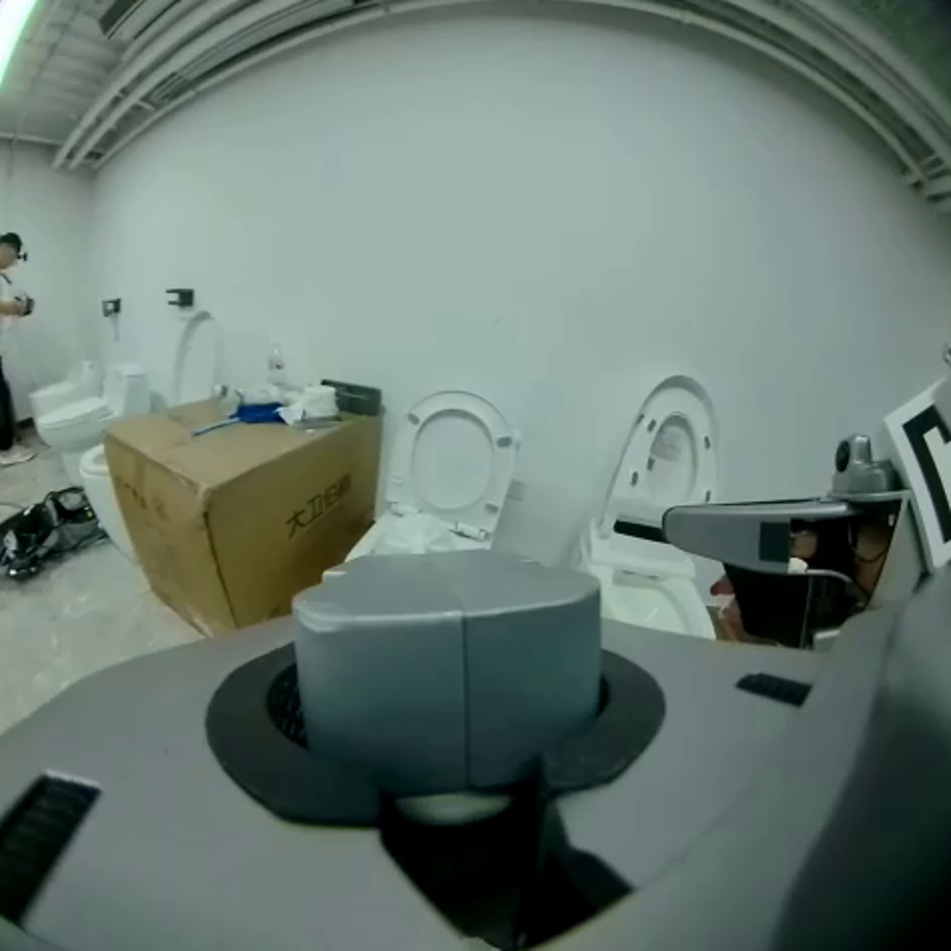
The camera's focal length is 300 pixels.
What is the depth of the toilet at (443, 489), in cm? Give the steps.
Actual span ≈ 36.4 cm
Edges: (388, 467), (500, 512)
Span in the image = √((500 - 388)² + (512 - 467)²) = 121 px
Distance from the camera = focal length · actual span / span in the image = 300 · 36.4 / 121 = 90.2 cm
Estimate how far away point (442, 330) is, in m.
1.070
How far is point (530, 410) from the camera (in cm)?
106.9
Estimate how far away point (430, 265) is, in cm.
101.3
